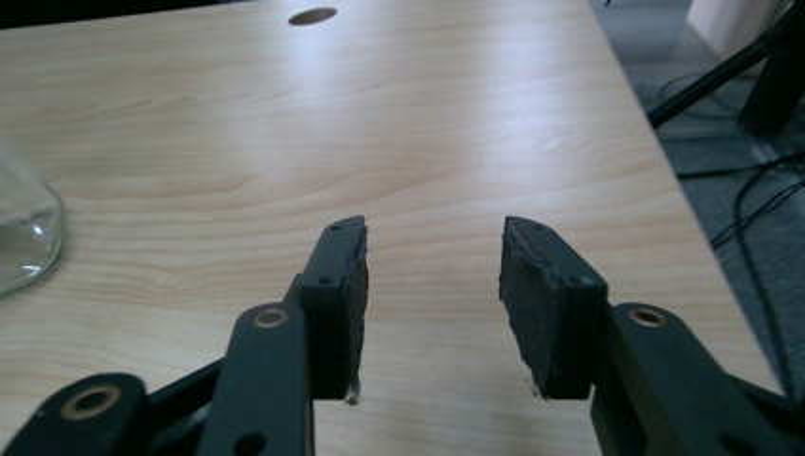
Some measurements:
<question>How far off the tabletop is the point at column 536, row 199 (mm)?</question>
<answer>0 mm</answer>
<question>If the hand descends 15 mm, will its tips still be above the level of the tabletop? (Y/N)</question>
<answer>Y</answer>
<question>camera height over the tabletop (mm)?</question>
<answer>121 mm</answer>
